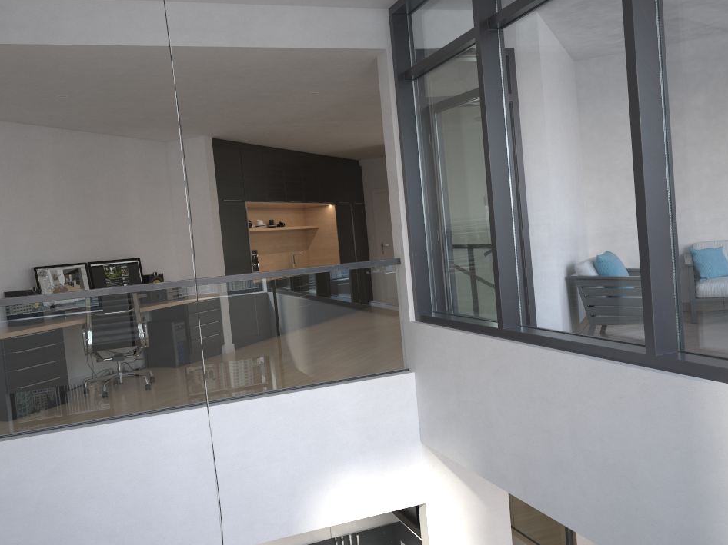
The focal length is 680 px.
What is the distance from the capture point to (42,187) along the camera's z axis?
22.6 ft

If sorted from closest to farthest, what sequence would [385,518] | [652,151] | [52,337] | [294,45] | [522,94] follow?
[652,151], [522,94], [52,337], [294,45], [385,518]

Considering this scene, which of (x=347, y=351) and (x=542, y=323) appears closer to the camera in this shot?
(x=542, y=323)

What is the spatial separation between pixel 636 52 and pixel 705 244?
86 centimetres

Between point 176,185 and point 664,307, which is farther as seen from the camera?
point 176,185

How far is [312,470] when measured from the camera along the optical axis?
199 inches

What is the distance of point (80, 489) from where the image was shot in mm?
4508

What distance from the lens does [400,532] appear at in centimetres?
768

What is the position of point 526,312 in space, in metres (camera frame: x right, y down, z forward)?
(0.98, 0.24, 4.08)

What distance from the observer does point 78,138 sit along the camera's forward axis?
7.36 metres

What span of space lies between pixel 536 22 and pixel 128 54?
9.15 ft

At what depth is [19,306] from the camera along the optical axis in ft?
14.6

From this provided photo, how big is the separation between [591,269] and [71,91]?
4.45 m

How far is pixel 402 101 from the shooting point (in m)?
5.19

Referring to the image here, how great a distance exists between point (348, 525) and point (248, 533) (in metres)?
2.71

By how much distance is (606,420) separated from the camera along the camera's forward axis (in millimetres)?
3238

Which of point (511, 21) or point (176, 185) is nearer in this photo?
point (511, 21)

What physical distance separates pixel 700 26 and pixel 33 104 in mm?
5360

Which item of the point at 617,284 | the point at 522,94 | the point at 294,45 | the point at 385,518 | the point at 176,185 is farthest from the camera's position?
the point at 176,185

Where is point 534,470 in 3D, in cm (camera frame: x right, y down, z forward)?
(97, 112, 387)

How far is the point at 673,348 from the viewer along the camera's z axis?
2.99 metres

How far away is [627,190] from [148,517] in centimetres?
370

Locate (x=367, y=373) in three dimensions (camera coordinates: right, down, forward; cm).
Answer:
(3, 79, 530)
